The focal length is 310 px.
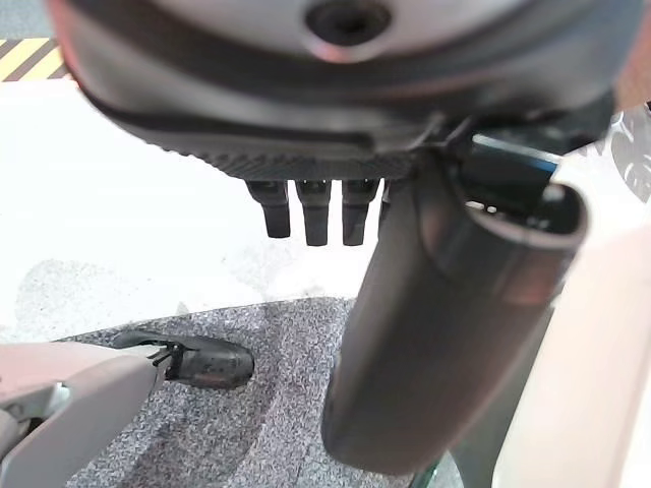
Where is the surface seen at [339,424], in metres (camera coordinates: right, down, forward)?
(0.000, 0.043, 0.079)

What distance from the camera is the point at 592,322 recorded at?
188mm

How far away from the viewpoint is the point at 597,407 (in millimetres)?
154

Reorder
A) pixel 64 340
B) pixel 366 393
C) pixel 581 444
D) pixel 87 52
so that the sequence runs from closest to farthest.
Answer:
pixel 87 52, pixel 366 393, pixel 581 444, pixel 64 340

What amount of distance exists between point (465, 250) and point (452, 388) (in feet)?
0.10

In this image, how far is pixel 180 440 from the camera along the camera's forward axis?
44.9cm

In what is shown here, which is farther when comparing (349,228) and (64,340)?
(64,340)

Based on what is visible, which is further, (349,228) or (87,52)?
(349,228)

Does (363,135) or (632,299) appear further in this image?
(632,299)

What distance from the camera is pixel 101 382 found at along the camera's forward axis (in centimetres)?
22.7

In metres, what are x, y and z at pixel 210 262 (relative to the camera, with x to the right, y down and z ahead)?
(-0.220, 0.010, 0.516)

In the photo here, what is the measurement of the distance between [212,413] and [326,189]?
1.483ft

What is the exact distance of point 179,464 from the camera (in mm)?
443

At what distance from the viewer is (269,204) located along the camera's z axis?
0.15 m

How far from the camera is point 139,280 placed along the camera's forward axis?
1.594ft

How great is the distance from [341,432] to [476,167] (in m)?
0.07

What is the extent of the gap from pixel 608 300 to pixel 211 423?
506 mm

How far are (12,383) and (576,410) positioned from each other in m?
0.31

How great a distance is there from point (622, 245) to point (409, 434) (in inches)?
8.87

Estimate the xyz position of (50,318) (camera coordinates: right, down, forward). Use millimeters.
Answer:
(-428, 90, 448)

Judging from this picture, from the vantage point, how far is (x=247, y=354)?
1.594 feet

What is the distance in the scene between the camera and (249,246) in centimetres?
53.8

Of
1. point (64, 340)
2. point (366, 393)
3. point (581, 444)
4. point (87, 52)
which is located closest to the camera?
point (87, 52)
